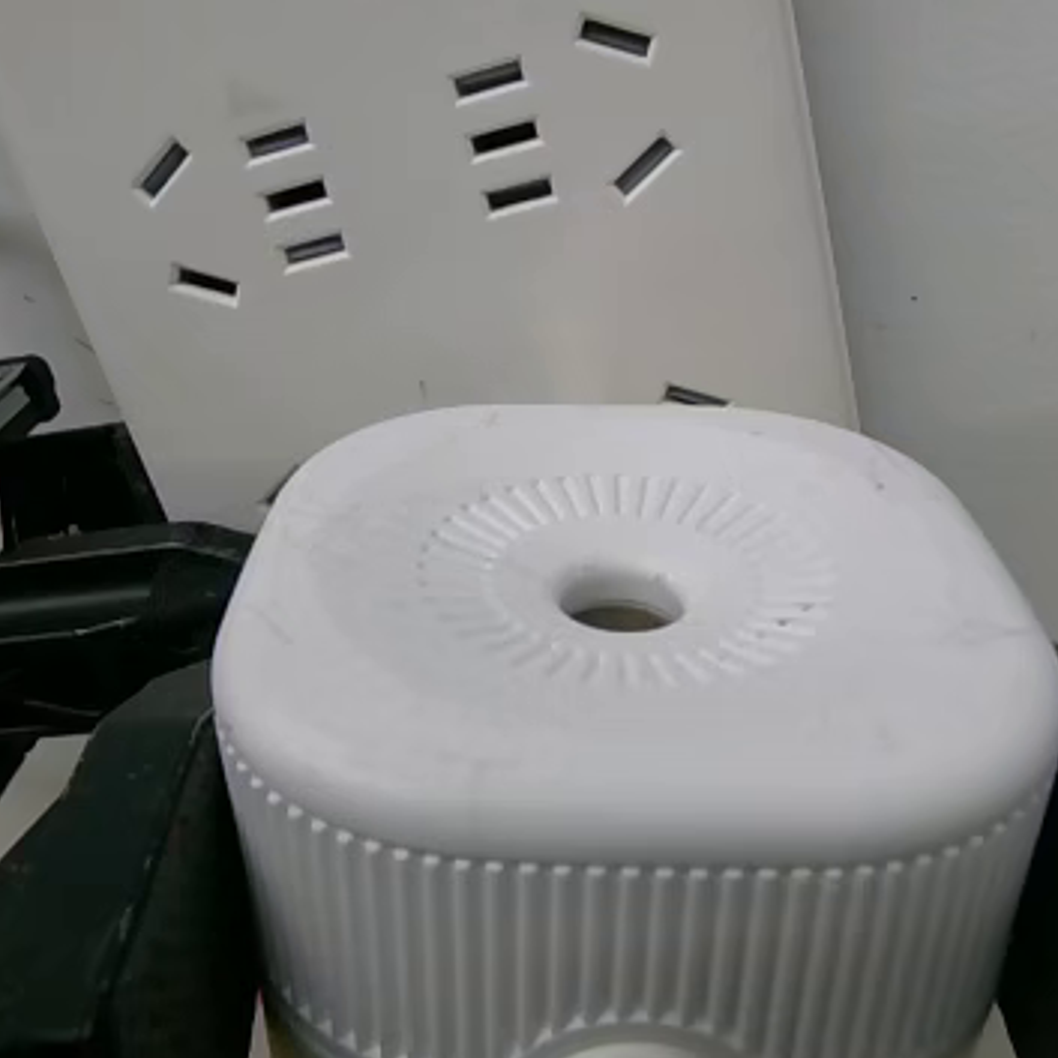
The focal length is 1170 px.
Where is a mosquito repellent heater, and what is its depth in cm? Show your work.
Position in the image: (639, 726)
Endpoints: (241, 828), (1035, 828)
Size in the image = 1035 − 241 = 794 px
Physical size ≈ 4.9 cm
Distance from the camera = focal length × physical size ÷ size in the image = 1170 × 4.9 ÷ 794 = 7.2 cm
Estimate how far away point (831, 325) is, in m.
0.14
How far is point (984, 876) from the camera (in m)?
0.07
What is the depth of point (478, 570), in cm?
8.6
